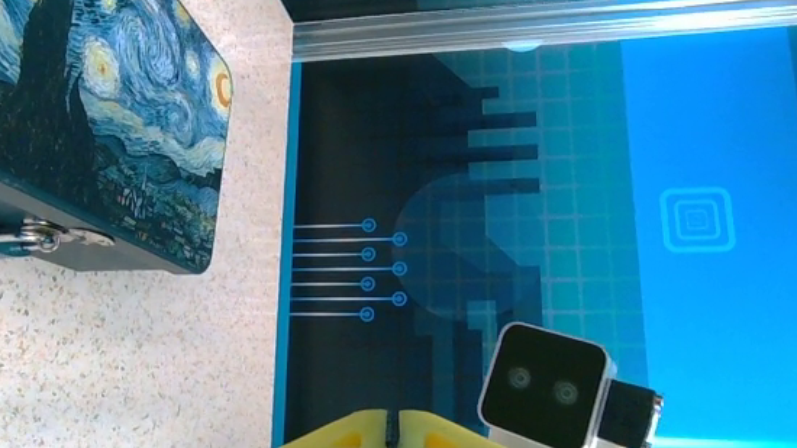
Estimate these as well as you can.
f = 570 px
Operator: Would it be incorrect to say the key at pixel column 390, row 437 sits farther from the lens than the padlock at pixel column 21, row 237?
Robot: yes
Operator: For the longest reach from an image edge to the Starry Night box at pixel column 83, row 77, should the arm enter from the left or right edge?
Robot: right
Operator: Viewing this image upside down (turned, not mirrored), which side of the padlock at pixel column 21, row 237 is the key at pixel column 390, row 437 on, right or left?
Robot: left
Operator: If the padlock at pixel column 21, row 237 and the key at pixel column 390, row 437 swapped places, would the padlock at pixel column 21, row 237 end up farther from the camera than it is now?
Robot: no
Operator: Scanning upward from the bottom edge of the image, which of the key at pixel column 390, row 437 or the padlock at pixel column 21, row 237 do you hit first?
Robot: the key
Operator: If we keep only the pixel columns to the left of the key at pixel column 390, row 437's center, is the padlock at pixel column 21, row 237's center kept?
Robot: yes
